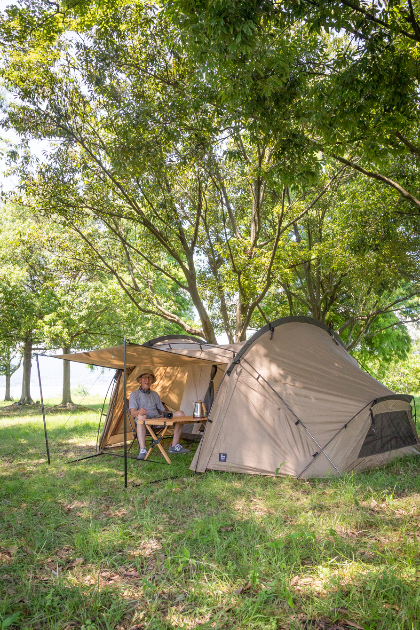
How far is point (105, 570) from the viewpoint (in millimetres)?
3187

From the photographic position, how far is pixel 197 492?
491 centimetres

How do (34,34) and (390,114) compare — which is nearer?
(390,114)

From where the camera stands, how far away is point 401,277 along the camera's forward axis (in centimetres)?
1075

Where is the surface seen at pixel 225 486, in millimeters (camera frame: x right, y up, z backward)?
(179, -1981, -5061)

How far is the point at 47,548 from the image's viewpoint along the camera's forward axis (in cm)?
354

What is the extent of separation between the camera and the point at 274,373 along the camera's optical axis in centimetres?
600

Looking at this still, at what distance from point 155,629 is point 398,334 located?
1588cm

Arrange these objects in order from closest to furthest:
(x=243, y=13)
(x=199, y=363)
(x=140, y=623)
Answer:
(x=140, y=623), (x=243, y=13), (x=199, y=363)

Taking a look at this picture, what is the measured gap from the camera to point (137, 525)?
13.0 ft

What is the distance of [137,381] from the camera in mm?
8159

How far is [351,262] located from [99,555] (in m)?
8.28

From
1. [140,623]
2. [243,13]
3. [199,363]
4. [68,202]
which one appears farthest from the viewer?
[68,202]

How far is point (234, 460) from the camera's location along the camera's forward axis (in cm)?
572

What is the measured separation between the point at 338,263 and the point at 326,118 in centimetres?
534

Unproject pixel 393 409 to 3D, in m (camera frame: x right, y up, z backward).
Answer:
(2.42, -1.25, -5.76)

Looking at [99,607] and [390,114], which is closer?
[99,607]

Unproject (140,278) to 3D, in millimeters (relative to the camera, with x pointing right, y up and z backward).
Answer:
(-2409, 1263, -15221)

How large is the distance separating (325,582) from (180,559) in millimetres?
1035

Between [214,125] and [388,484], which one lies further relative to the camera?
[214,125]

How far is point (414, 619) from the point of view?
2411 millimetres

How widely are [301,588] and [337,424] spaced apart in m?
2.93

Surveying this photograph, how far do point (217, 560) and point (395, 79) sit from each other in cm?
500
